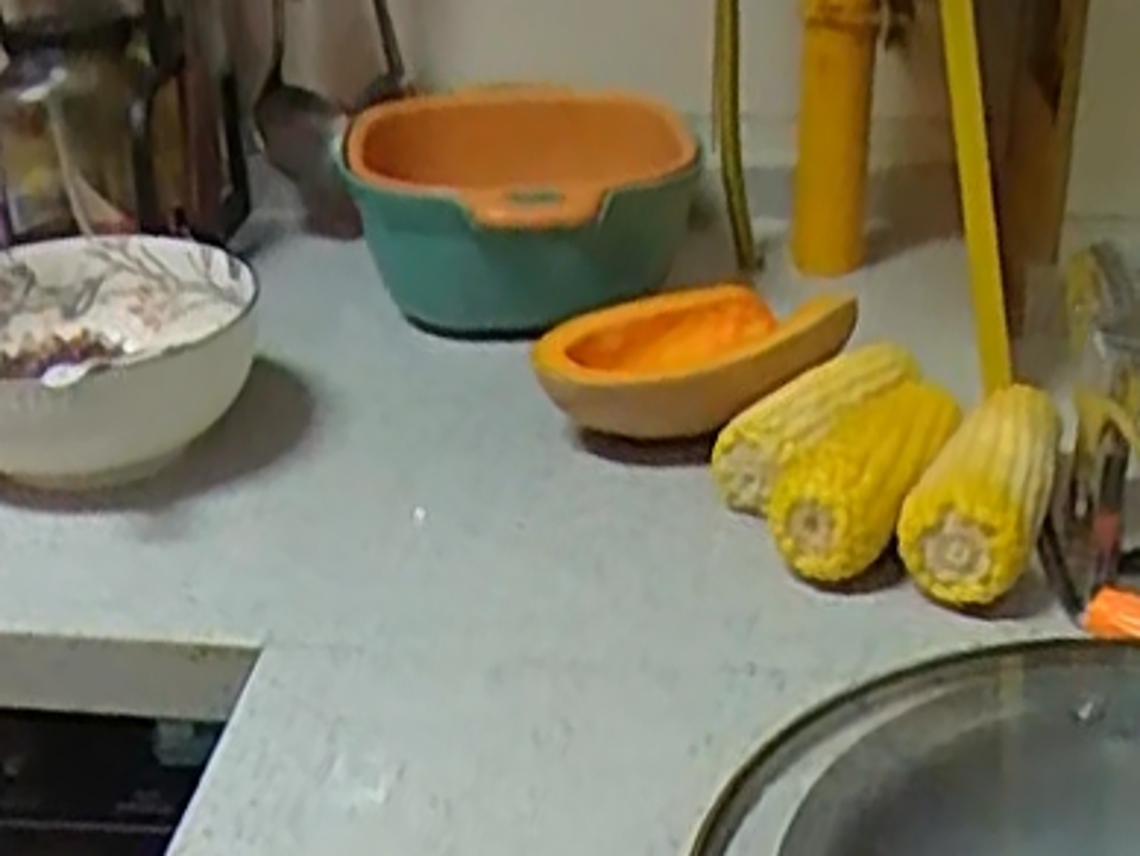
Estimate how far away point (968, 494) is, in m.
0.778
